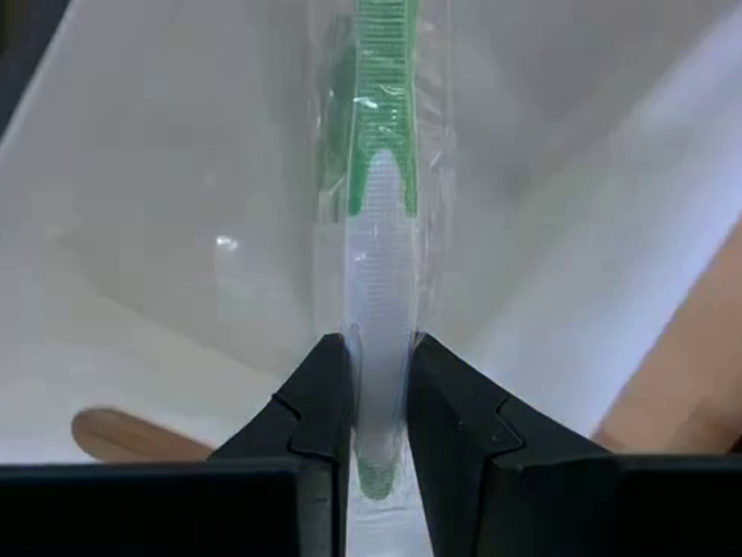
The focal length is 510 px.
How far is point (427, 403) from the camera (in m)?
0.085
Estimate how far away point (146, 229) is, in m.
0.159
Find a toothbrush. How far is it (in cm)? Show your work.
Position in the image: (381, 218)
Edges: (347, 249), (416, 249)
Apparent size = 416 − 347 = 69 px
True size ≈ 1.4 cm
Depth = focal length × true size ÷ apparent size = 510 × 1.4 ÷ 69 = 10.3 cm
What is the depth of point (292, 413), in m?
0.069
